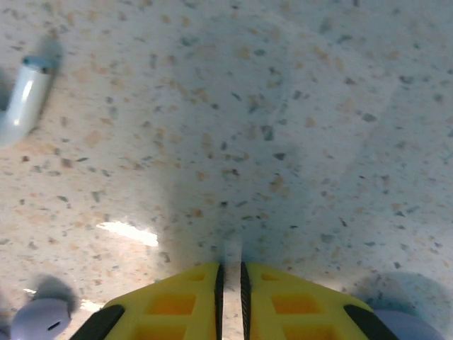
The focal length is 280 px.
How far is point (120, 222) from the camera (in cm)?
8.7
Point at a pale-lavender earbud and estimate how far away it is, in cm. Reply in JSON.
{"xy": [41, 320], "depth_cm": 8.9}
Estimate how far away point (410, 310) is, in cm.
10.0
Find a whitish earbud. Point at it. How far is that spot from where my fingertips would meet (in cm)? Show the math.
Where the fingertips would meet: at (231, 275), depth ~ 9.3 cm
Whitish earbud: at (21, 99), depth ~ 6.8 cm
Ahead = object depth - fingertip depth = 6.8 - 9.3 = -2.5 cm
Right of the fingertips ~ -5.2 cm
Down from the fingertips ~ -5.3 cm
Straight-line distance = sqrt(ahead**2 + right**2 + down**2) = sqrt((-2.5)**2 + (-5.2)**2 + (-5.3)**2) = 7.8 cm
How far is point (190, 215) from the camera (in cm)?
8.6
